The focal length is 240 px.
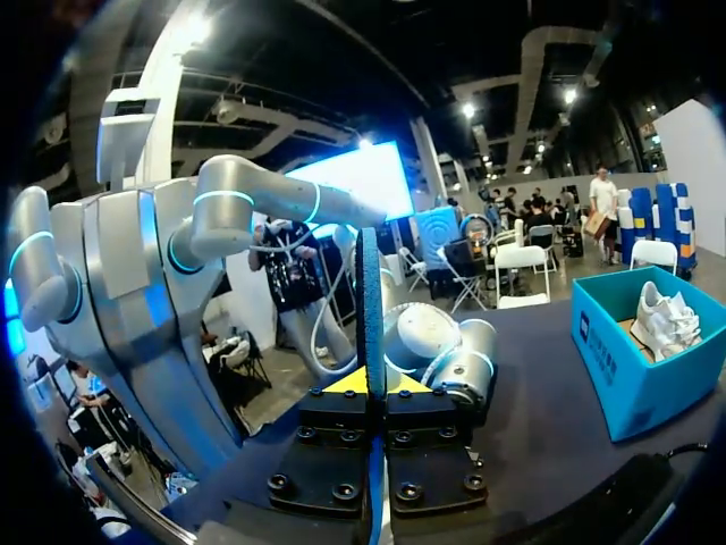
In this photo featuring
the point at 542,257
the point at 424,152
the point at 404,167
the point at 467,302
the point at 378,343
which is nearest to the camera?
the point at 378,343

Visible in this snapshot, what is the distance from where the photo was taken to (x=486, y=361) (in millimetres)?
358

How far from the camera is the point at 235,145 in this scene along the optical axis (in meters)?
3.462

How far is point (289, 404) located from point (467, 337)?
5.832ft

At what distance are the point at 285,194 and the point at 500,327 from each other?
2.156 ft

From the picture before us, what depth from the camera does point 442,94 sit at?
4.106 metres

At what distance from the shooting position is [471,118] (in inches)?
192.55

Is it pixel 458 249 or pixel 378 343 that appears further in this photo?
pixel 458 249

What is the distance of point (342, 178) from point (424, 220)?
1.689m

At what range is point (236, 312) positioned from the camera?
2.605 m

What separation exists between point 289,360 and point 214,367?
3.229 feet

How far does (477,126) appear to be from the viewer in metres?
4.963

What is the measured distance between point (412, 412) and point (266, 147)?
5.220 m

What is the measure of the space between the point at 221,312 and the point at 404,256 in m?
2.993

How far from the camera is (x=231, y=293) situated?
8.422 ft

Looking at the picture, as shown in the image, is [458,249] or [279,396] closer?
[279,396]

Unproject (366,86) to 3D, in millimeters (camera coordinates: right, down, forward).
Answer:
(-241, -3905, 3692)

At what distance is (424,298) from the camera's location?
3.647m

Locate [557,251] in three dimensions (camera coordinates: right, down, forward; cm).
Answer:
(353.3, -54.9, 374.0)

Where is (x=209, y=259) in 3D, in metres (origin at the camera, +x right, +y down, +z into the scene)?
(-0.339, -0.040, 0.390)

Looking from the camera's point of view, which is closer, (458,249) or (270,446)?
(270,446)

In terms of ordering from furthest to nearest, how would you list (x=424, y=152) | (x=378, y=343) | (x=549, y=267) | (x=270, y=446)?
(x=424, y=152), (x=549, y=267), (x=270, y=446), (x=378, y=343)

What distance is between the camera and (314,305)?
65.94 inches
